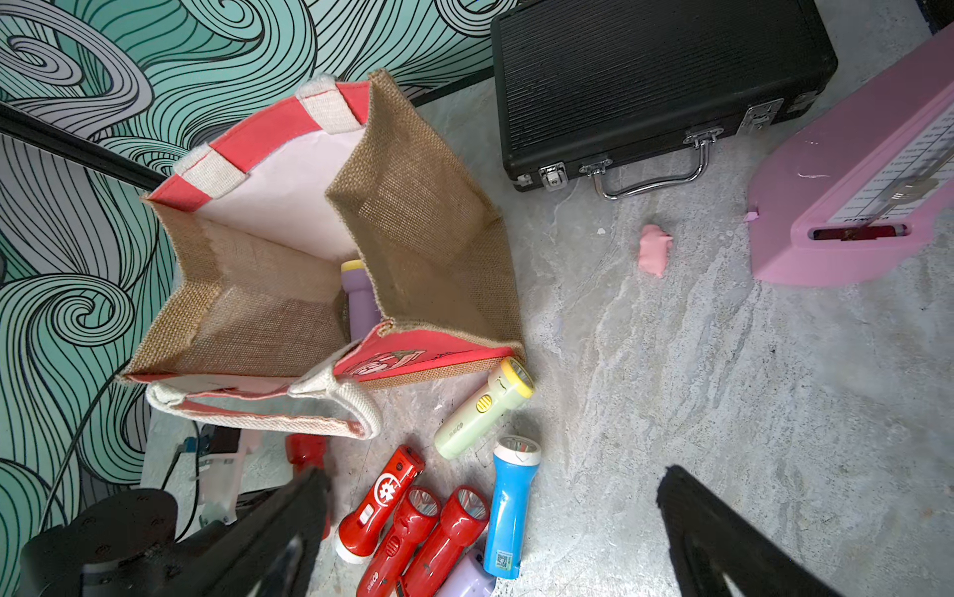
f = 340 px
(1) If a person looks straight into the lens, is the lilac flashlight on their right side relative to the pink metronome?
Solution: yes
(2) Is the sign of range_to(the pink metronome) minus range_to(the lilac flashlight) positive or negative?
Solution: negative
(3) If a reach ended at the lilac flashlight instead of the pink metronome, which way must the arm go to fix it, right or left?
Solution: right
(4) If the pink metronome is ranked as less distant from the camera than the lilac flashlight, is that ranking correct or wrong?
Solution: correct
